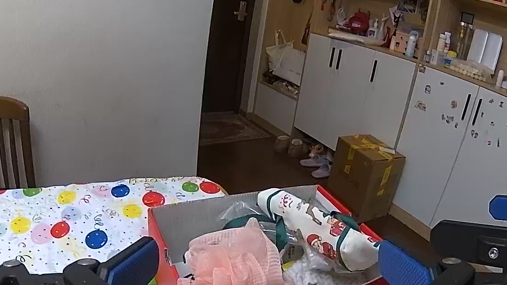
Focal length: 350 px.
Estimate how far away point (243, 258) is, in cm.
33.2
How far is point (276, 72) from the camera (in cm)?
310.1
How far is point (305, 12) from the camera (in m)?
2.923
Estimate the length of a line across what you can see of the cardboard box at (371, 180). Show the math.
True size ≈ 42.6 cm
Edge pixels: (332, 166), (396, 189)
Size in pixels = √((396 − 332)² + (189 − 166)²) = 68 px
